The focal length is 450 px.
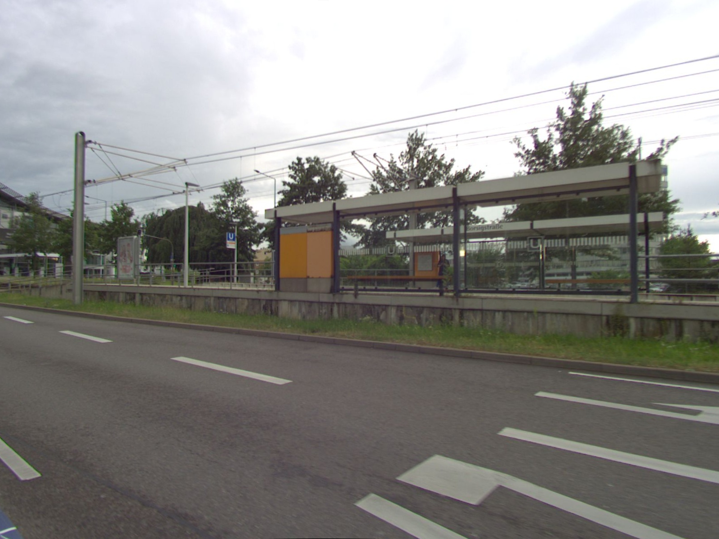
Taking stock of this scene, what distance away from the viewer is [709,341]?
8374mm

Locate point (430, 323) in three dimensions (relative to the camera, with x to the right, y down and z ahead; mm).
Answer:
(1750, 1305, 11340)

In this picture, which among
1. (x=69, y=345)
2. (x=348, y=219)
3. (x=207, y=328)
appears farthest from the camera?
(x=348, y=219)

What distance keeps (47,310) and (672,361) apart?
19.9 m

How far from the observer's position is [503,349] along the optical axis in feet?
27.5

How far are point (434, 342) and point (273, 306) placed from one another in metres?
6.59

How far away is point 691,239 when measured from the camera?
112 feet

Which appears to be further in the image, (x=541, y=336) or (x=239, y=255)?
(x=239, y=255)

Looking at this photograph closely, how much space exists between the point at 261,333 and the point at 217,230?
158ft

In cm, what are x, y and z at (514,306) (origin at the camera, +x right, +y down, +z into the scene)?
(346, 81, 1035)

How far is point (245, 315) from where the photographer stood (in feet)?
46.2

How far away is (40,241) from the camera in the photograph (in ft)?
222

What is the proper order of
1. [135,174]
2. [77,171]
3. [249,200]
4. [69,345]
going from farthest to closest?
1. [249,200]
2. [135,174]
3. [77,171]
4. [69,345]

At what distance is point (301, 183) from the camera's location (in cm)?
4114

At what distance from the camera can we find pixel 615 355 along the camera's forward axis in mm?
7782

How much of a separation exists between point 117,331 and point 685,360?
12594mm

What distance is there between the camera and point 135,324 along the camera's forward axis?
13.5 meters

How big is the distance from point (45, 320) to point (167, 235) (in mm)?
42803

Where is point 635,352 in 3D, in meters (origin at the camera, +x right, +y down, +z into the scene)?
(4.63, 1.36, 7.93)

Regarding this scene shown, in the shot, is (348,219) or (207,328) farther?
(348,219)

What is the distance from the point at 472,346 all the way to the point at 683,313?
3926mm

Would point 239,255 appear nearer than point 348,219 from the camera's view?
No

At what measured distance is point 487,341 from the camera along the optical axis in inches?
360
